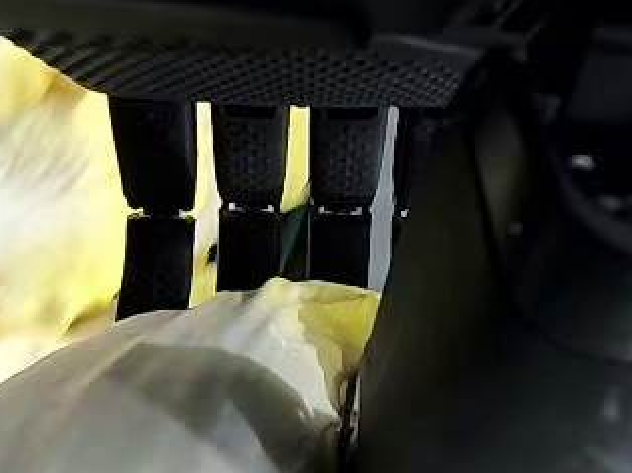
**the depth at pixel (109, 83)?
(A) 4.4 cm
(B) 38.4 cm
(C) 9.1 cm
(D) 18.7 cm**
C

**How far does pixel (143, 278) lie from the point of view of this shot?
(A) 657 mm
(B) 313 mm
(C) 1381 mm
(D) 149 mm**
D

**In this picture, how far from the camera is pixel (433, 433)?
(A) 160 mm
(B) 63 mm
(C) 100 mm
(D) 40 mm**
B

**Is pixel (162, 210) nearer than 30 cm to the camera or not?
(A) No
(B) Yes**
B

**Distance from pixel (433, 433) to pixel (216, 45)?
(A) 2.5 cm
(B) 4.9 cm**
B

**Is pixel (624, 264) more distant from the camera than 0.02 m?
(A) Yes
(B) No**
A

